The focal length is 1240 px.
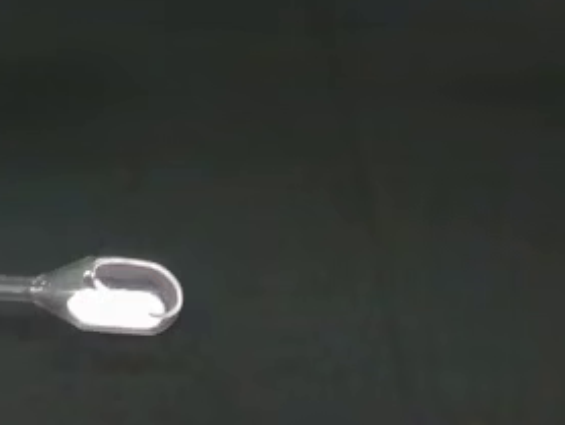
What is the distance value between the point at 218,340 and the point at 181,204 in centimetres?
9.0

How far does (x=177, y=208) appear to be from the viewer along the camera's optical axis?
658mm

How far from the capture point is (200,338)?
0.60 metres

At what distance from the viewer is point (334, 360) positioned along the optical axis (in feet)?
1.99

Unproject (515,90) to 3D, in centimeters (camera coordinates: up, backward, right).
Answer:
(7.5, -76.9, 14.0)

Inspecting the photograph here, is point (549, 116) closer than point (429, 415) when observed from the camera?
No

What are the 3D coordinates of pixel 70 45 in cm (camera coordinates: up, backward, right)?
(10.0, -73.6, -12.8)

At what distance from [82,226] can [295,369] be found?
13.3 centimetres

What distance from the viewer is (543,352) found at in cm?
63.1

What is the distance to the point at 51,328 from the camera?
591 mm

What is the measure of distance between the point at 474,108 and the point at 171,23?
0.19m

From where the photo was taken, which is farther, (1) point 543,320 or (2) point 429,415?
(1) point 543,320

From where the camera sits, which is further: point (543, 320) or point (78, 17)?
point (78, 17)

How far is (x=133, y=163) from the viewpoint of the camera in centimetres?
67.5

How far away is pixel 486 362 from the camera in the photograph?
0.62 m

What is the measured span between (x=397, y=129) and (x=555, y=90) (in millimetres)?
112

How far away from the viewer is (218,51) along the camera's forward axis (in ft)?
2.47

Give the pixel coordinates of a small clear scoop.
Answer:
(88, 293)
